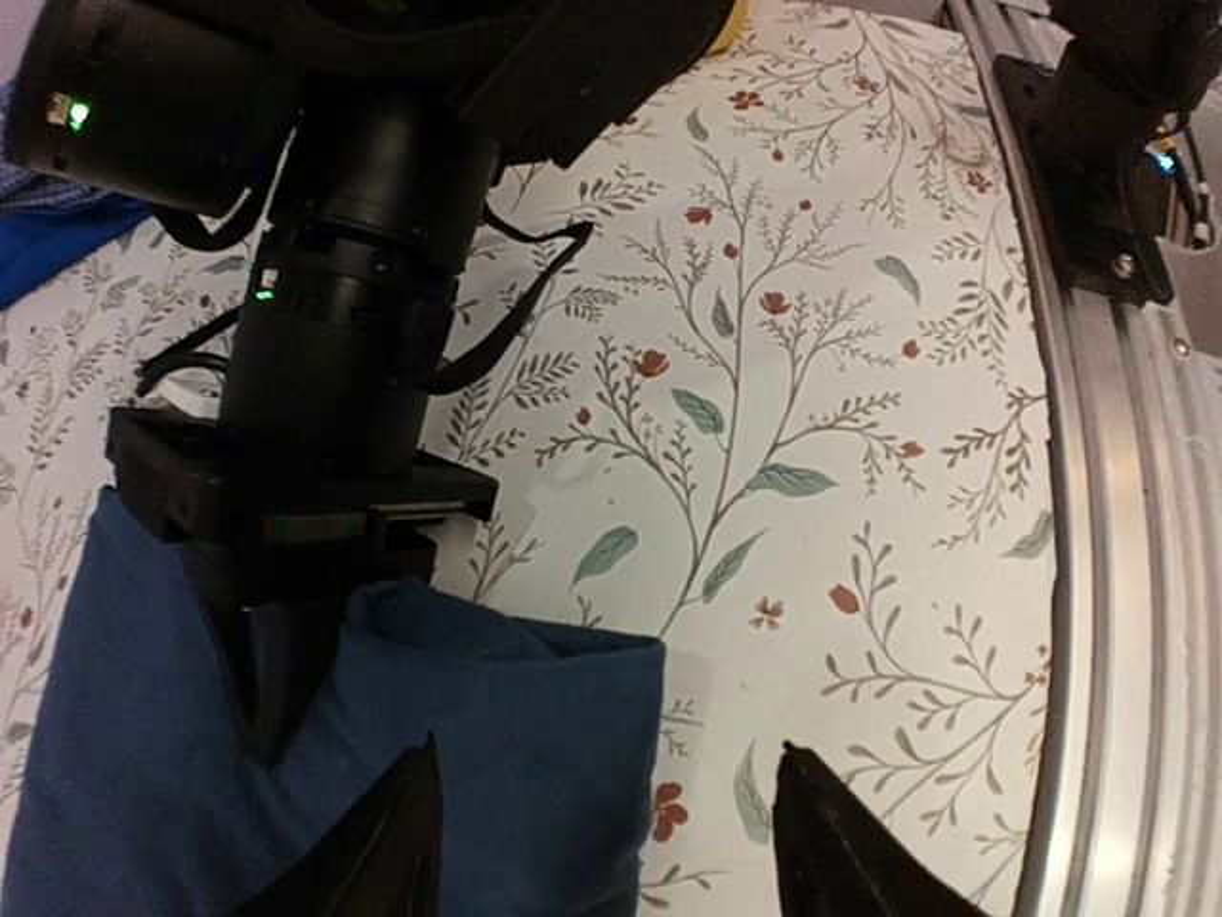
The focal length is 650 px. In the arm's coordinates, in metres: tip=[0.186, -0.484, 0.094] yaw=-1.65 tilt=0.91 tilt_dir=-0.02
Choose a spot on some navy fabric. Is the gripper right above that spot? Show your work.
Navy fabric: pixel (146, 816)
Spot straight below the gripper: (626, 769)
Gap right in the image ≈ -0.167 m
Gap up in the image ≈ -0.037 m
Image right, in the arm's axes = (cos(yaw), sin(yaw)) = (cos(-1.65), sin(-1.65)) = (-0.079, -0.997)
Image up, in the arm's axes = (-sin(yaw), cos(yaw)) = (0.997, -0.079)
Move = gap right × image right + gap up × image up = -0.167 × (-0.079, -0.997) + (-0.037) × (0.997, -0.079) = (-0.024, 0.169) m
New position = tip + move = (0.186, -0.484) + (-0.024, 0.169) = (0.162, -0.315) m
Length of the move = √((-0.024)² + 0.169²) = 0.171 m
Lined up (within 0.02 m)? 0.171 ≥ 0.02, so no
